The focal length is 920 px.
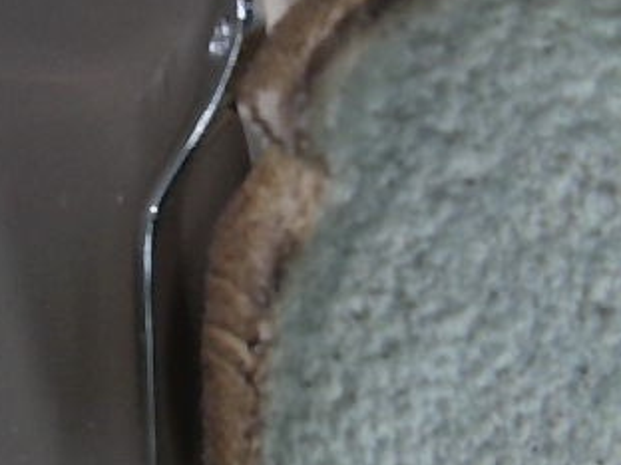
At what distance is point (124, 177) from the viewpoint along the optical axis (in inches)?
5.52

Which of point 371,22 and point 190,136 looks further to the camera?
point 190,136

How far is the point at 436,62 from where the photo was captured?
0.122 metres

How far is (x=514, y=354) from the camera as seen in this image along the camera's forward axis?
0.143m

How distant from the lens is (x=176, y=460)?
0.525 feet

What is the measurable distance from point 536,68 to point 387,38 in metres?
0.023

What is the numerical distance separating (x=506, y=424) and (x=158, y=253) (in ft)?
0.201

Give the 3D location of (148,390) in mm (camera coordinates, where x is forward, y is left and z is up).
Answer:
(153, 27, -27)

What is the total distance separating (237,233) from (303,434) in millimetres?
31

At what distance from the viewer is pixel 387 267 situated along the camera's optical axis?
0.423 ft

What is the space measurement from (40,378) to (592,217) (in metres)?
0.089

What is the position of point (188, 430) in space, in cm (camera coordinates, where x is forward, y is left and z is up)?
(15.9, 2.1, -3.5)

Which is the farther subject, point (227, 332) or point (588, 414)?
point (588, 414)

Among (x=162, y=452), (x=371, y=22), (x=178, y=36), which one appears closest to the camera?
(x=371, y=22)

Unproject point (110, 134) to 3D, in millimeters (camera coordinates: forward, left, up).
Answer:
(137, 30, 15)

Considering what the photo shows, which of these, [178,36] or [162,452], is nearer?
[178,36]

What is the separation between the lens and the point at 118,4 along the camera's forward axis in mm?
132

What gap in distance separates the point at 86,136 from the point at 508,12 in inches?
2.44

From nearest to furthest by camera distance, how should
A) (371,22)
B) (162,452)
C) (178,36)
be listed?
(371,22), (178,36), (162,452)

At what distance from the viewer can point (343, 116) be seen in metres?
0.119

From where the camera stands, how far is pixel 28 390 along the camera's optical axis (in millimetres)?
146

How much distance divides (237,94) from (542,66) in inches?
1.62

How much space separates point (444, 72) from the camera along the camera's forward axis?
0.123 meters
